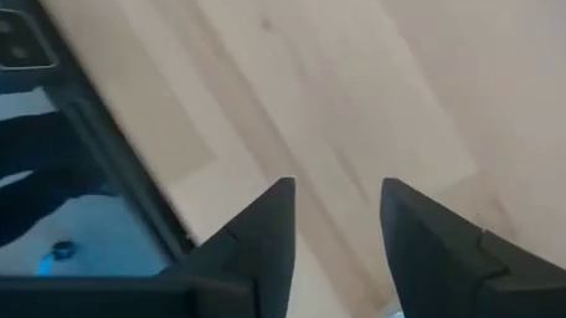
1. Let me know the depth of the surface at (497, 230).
23.5 centimeters
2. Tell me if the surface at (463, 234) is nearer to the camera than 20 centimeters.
Yes
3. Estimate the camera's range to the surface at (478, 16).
21.4 centimeters
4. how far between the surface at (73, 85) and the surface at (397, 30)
20.8 centimeters
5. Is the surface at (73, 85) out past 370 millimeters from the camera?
No
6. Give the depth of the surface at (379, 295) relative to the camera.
25.9 centimeters
